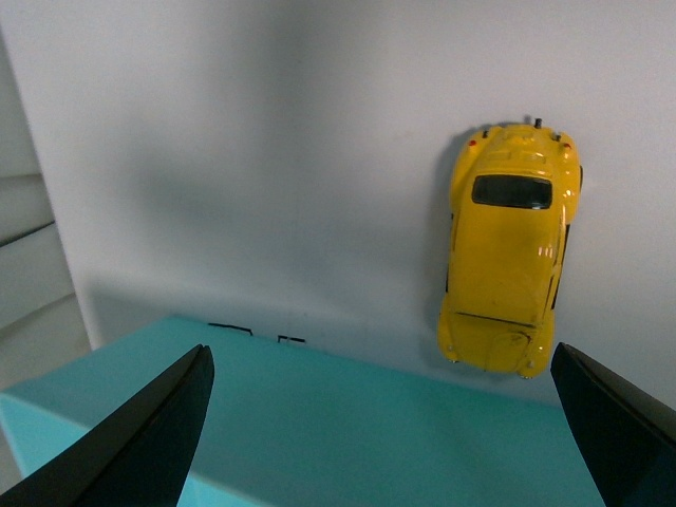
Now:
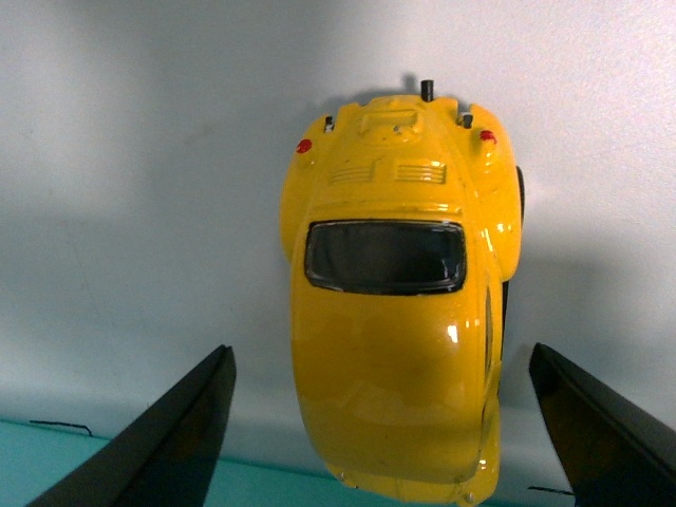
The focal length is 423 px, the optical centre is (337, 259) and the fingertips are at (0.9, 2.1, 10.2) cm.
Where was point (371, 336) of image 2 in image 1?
[502, 226]
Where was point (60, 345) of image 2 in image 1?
[258, 264]
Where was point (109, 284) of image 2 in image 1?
[311, 223]
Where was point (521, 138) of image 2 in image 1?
[583, 153]
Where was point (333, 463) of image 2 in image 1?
[455, 319]
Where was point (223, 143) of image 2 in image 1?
[415, 142]
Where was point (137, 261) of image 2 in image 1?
[337, 209]
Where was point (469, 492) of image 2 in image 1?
[531, 360]
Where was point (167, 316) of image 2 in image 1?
[343, 248]
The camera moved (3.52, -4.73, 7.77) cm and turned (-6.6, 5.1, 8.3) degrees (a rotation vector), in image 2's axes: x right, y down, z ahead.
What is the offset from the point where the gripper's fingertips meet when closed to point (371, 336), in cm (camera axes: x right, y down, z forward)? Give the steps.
Same point in image 1: (502, 226)
Lens distortion: small
Without the rotation = (502, 226) rotated by (6.6, -5.1, -8.3) degrees = (453, 157)
Shift in y = 157 - 336 = -179 px
Pixels from centre = 157 - 259 = -102 px
Depth = (focal length · move down - pixels from centre · move ahead) / shift = (423 · (-4.73) - (-102) · 7.77) / (-179) = (-2000.79 - (-792.54)) / (-179) = -1208.25 / (-179) = 6.8 cm
Right of the camera = (x - centre x) · depth / focal length = (371 - 337) · 6.8 / 423 = 0.5 cm
Down from the camera = (y - centre y) · depth / focal length = (336 - 259) · 6.8 / 423 = 1.2 cm
From the fingertips = (right, down, depth) - fingertips = (0.5, 1.2, 6.8) - (0.9, 2.1, 10.2) = (-0.4, -0.9, -3.4) cm
Would the fingertips close on that exact spot? no
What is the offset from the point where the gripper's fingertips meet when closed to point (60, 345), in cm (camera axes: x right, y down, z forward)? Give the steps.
Same point in image 1: (258, 264)
Lens distortion: small
Without the rotation = (258, 264) rotated by (6.6, -5.1, -8.3) degrees = (216, 229)
Shift in x = 216 - 60 = 156 px
Pixels from centre = 216 - 337 = -121 px
Depth = (focal length · move right - pixels from centre · move ahead) / shift = (423 · 3.52 - (-121) · 7.77) / 156 = (1488.96 - (-940.17)) / 156 = 2429.13 / 156 = 15.6 cm
Right of the camera = (x - centre x) · depth / focal length = (60 - 337) · 15.6 / 423 = -10.2 cm
Down from the camera = (y - centre y) · depth / focal length = (345 - 259) · 15.6 / 423 = 3.2 cm
From the fingertips = (right, down, depth) - fingertips = (-10.2, 3.2, 15.6) - (0.9, 2.1, 10.2) = (-11.1, 1.1, 5.4) cm
Would the fingertips close on that exact spot? no
